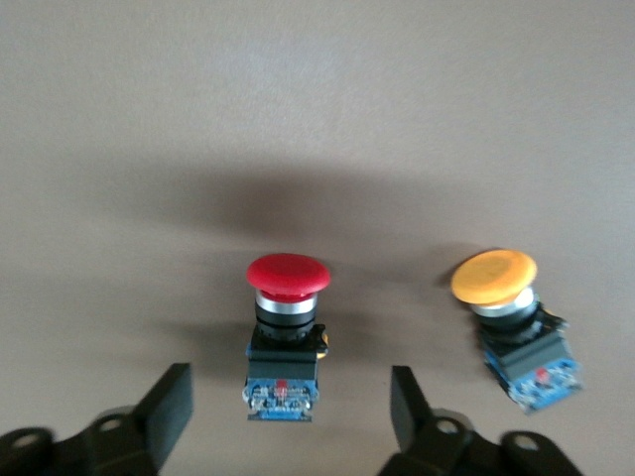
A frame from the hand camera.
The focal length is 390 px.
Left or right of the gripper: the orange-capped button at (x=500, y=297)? right
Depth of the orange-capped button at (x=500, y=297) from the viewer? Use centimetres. 17.7 centimeters
